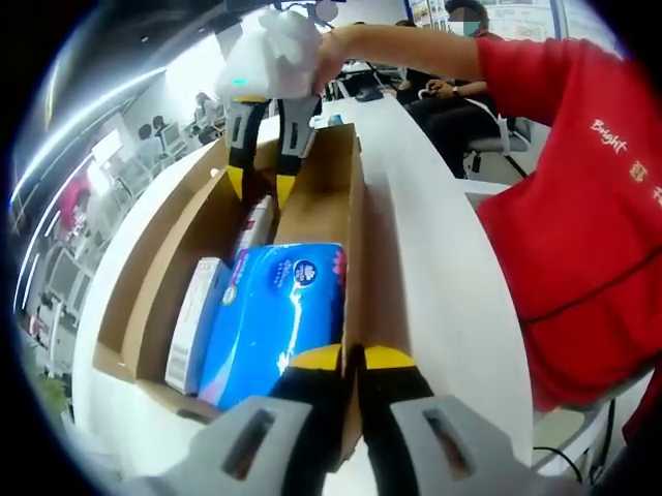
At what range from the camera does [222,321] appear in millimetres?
139

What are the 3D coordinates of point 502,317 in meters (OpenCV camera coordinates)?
(0.143, 0.060, 0.153)

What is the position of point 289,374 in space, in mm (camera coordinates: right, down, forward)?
(-22, 50, 76)

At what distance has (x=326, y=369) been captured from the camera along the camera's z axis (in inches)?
3.17

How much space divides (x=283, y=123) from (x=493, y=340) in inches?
10.85

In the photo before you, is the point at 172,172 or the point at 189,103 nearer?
the point at 172,172

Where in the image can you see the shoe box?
[355,222]

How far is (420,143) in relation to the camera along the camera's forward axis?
0.35 meters

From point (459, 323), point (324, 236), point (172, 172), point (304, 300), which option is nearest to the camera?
point (304, 300)

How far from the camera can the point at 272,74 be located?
0.327 feet

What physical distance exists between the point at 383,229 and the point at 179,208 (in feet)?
1.07

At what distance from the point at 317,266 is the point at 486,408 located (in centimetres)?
18.0

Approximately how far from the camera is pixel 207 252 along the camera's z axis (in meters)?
0.19

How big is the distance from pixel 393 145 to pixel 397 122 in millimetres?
127

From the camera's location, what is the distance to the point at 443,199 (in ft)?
0.83

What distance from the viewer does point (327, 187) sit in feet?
0.94

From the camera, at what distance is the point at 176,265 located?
0.15 m

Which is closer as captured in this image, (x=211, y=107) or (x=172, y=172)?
(x=172, y=172)
